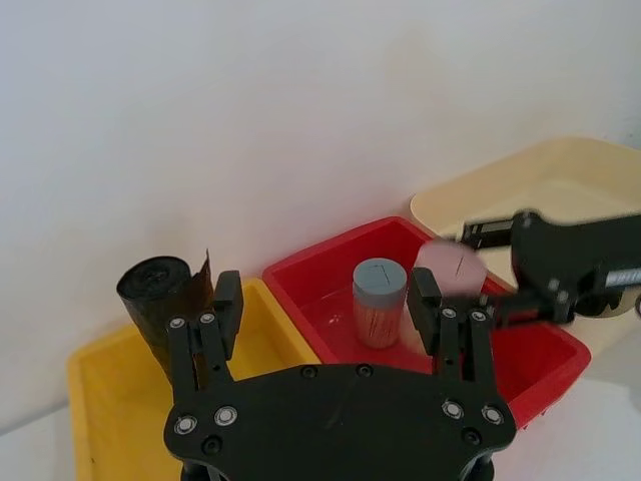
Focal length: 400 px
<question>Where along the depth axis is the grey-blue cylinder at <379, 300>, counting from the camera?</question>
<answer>0.356 m</answer>
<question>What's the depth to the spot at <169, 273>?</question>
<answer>0.265 m</answer>
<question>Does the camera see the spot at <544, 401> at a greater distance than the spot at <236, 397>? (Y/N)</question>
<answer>Y</answer>
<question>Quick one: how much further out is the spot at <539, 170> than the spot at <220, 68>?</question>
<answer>0.307 m</answer>
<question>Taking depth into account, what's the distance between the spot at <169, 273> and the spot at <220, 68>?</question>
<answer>0.163 m</answer>
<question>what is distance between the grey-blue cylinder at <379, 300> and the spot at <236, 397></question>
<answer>0.260 m</answer>
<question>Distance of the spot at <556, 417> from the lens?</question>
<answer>0.340 m</answer>
